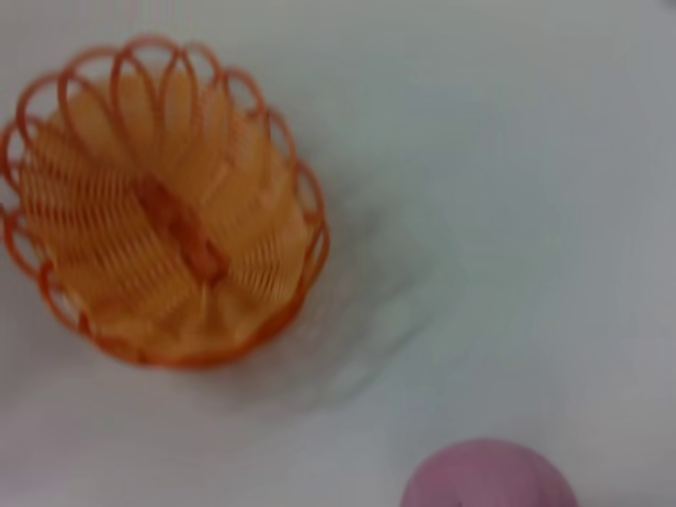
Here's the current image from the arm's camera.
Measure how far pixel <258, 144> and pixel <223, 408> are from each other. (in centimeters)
12.4cm

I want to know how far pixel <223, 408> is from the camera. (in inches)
10.7in

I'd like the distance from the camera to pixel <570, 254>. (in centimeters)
28.9cm

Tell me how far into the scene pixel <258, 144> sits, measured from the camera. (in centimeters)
30.9cm

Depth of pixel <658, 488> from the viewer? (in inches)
9.4in

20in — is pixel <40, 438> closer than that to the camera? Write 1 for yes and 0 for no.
1

